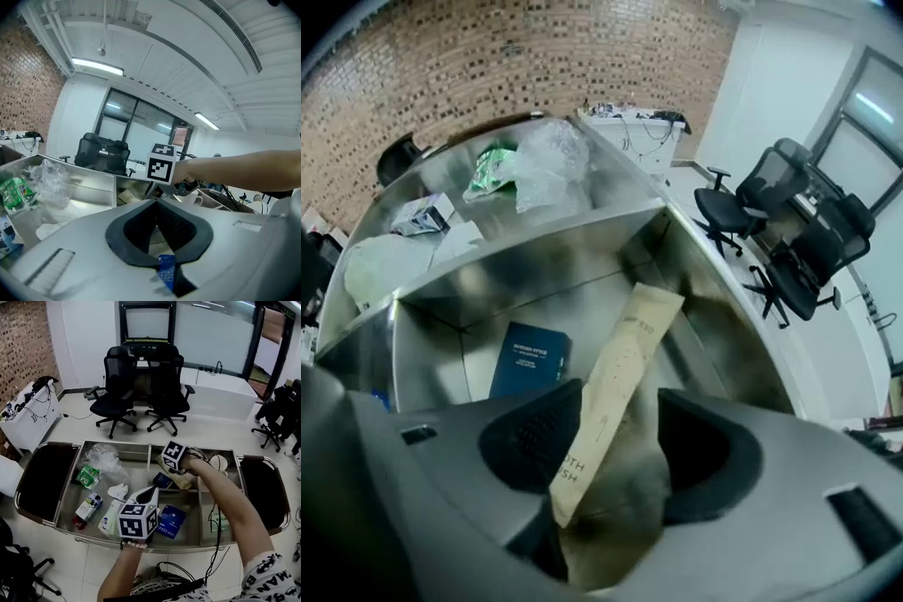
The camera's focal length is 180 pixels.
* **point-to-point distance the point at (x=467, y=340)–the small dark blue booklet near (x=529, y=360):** 3.2 in.
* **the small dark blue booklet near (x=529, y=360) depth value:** 5.2 in.
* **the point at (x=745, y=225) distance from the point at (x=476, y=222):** 61.2 in.
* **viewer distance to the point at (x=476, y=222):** 9.0 in.
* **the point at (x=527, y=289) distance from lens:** 6.0 in.
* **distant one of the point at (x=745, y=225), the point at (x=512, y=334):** The point at (x=745, y=225).
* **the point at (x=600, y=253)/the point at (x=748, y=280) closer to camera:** The point at (x=600, y=253).
